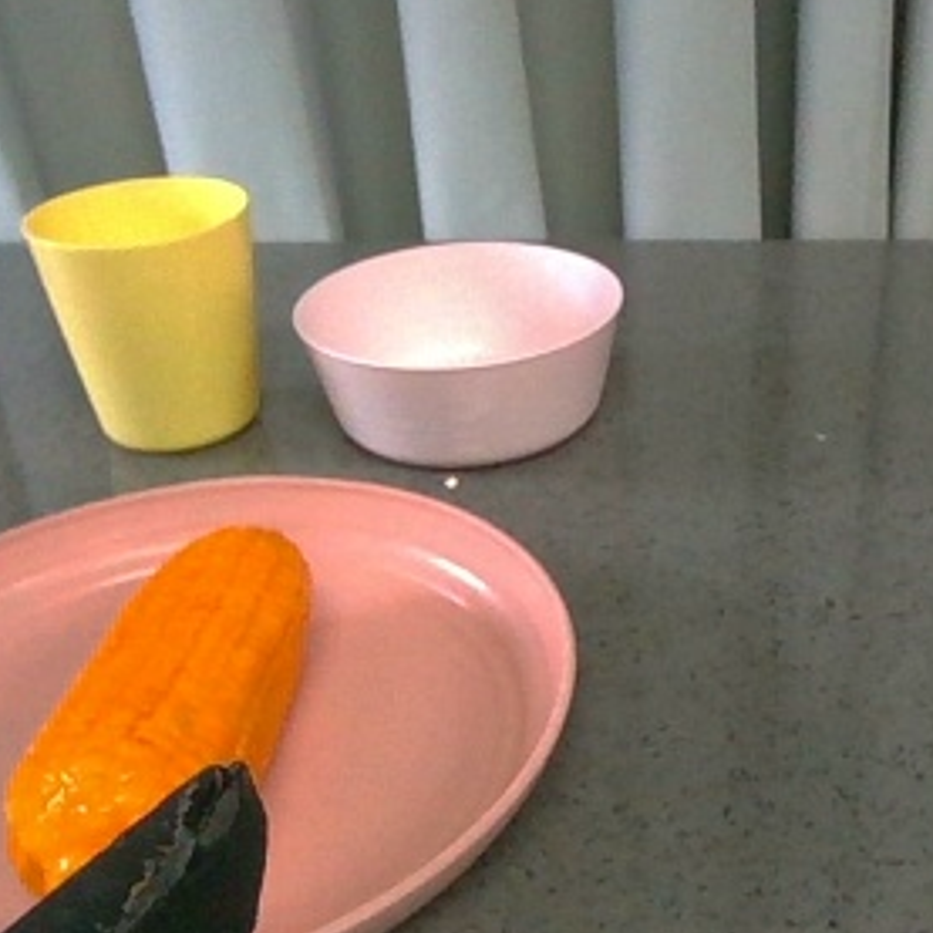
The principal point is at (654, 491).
x, y, z in m of the cup relative to the camera (x right, y up, z forward)?
(-0.175, 0.062, 0.460)
Compute the position of the corn relative to the camera in m. Axis convention: x right, y up, z forward.
(-0.108, -0.044, 0.296)
